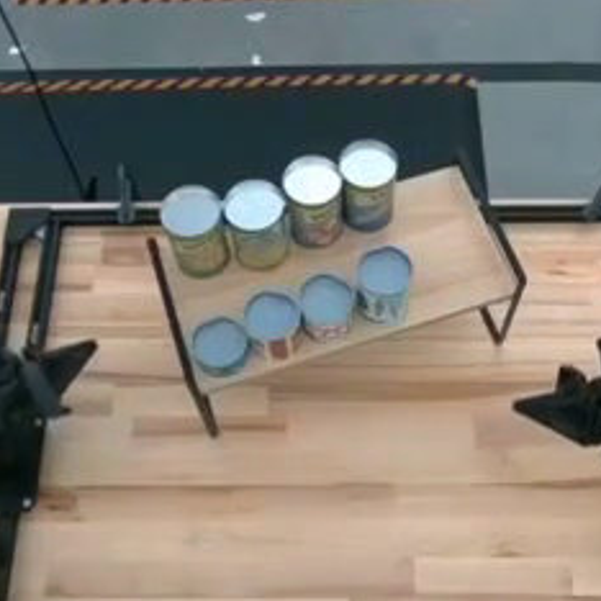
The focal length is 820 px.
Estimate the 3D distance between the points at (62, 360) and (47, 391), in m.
0.089
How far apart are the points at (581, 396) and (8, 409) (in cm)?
59.7
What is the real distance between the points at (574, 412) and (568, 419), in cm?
0.9
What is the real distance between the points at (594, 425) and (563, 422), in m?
0.032
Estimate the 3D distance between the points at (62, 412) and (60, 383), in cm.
7.6
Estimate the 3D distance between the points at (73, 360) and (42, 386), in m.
0.096
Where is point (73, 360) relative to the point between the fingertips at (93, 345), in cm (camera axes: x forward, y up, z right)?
-2.4, -1.7, -1.5
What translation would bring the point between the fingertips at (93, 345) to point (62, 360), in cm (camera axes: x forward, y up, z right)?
-3.1, -1.7, -2.5
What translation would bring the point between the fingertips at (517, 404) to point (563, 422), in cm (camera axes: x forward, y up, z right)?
-0.8, -1.8, 4.6
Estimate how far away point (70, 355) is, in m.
0.910
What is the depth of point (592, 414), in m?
0.816
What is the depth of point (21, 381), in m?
0.812
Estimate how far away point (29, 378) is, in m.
0.812
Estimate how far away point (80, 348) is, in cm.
91.9
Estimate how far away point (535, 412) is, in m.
0.840
